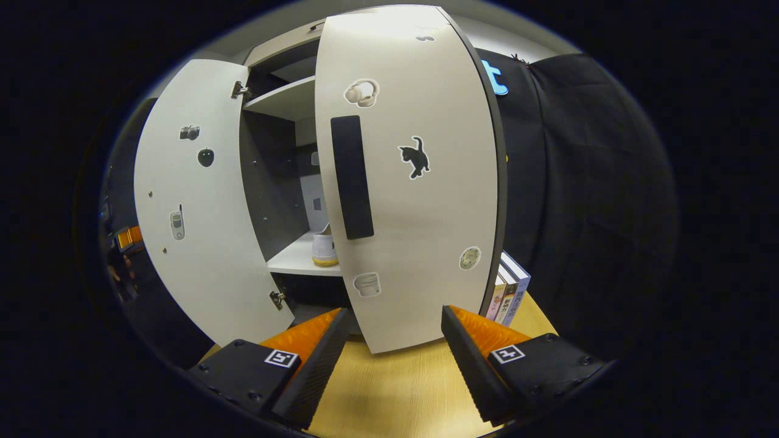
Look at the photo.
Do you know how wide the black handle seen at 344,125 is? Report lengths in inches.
1.5 in

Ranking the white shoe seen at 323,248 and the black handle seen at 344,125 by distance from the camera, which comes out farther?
The white shoe

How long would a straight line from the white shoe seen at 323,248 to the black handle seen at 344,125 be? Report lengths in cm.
26.8 cm

